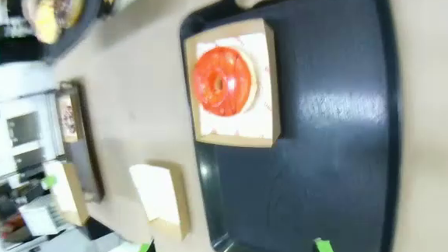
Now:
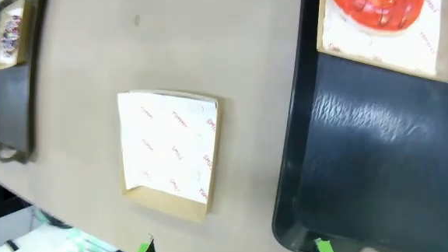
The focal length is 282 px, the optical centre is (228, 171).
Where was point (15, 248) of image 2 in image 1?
out of view
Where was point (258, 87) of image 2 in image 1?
[192, 157]
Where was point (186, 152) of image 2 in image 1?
[171, 197]
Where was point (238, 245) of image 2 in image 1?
out of view
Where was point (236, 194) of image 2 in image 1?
[198, 222]
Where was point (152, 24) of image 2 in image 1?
[139, 118]
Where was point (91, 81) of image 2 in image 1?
[121, 153]
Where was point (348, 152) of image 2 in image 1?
[241, 195]
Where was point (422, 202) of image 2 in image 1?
[299, 230]
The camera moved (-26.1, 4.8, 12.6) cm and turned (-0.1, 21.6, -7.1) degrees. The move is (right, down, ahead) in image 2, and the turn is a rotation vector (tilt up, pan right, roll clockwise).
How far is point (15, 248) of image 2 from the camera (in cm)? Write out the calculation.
In image 1: out of view, so can't triangulate
Depth by eye ≈ 56.6 cm
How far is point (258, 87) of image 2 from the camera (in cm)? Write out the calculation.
In image 1: (192, 157)
Lens distortion: small
Without the rotation = (192, 157) rotated by (0.1, -21.6, 7.1) degrees = (75, 142)
Disparity in x = 75 - 258 = -183 px
Pixels from centre = 75 - 228 = -153 px
Depth = (focal length * move right - pixels from centre * move ahead) / disparity = (282 * (-26.1) - (-153) * 12.6) / (-183) = (-7360.2 - (-1927.8)) / (-183) = -5432.4 / (-183) = 29.7 cm
